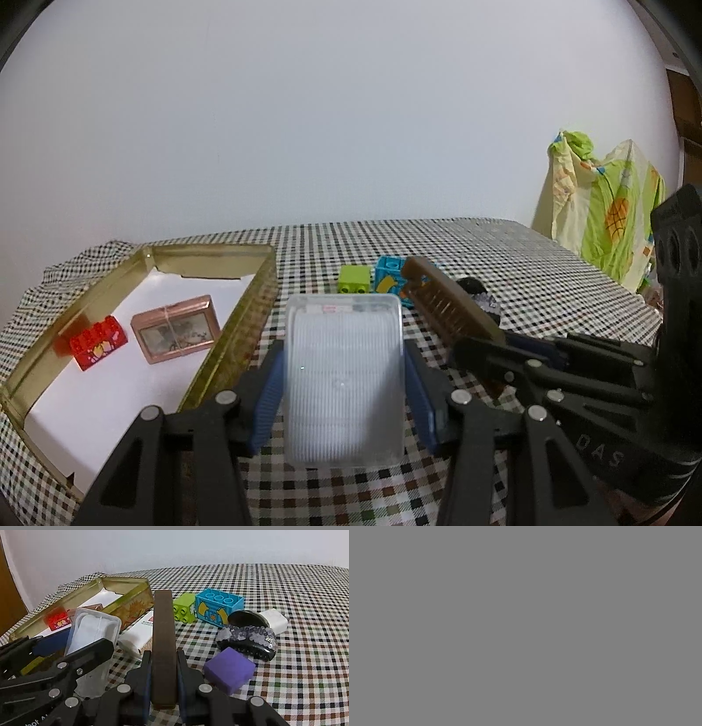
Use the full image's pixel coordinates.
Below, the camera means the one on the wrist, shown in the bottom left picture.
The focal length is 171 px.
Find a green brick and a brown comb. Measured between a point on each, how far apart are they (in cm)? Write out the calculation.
Green brick: pixel (184, 607), depth ~ 24.2 cm
Brown comb: pixel (164, 642), depth ~ 11.7 cm
Gap across the image ~ 4.1 cm
Depth gap = 24.2 - 11.7 = 12.5 cm
Total distance = sqrt(gap across the image**2 + depth gap**2) = sqrt(4.1**2 + 12.5**2) = 13.2 cm
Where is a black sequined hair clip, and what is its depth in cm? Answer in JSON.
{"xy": [249, 639], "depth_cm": 16.1}
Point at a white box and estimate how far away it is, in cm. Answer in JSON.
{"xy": [275, 620], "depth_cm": 18.1}
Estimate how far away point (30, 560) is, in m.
0.74
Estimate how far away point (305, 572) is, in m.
0.32
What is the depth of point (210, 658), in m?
0.19
